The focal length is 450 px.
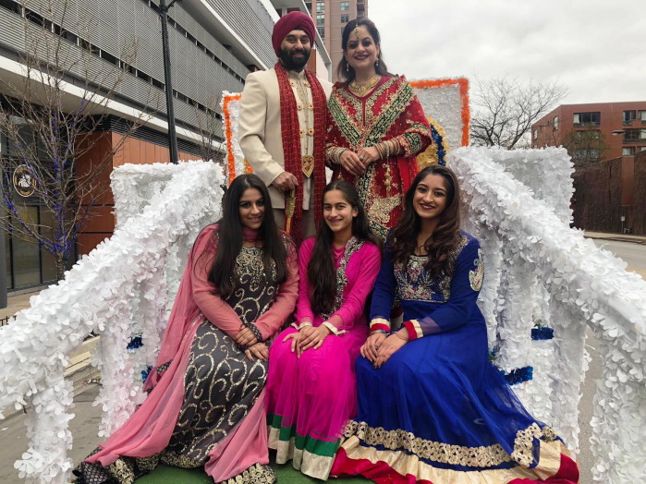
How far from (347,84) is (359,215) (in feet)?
3.11

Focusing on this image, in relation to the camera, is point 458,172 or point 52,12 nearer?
point 458,172

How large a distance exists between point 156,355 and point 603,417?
2.21 meters

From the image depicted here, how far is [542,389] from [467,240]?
100 cm

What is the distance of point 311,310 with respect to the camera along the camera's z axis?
7.82 feet

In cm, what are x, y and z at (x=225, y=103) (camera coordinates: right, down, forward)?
(-100, -143, 468)

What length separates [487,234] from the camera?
2.61 meters

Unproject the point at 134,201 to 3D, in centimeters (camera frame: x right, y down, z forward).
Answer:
(-141, -30, 339)

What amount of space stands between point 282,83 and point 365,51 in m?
0.56

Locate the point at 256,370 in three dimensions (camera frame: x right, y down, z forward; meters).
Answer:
(-0.30, 0.59, 2.06)

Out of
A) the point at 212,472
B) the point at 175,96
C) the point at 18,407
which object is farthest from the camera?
the point at 175,96

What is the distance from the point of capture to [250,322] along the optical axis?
7.60 feet

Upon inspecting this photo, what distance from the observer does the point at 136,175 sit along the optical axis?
3.35 m

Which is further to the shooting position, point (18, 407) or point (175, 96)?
point (175, 96)

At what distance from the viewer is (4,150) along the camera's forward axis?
8.75 meters

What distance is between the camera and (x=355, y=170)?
267 cm

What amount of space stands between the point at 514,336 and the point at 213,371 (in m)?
1.60

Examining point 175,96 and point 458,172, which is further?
point 175,96

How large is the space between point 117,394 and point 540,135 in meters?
43.3

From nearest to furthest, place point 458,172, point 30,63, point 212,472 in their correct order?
point 212,472
point 458,172
point 30,63

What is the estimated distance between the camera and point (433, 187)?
227 cm

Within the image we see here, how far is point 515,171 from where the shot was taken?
342cm

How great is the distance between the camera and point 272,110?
2.90 meters
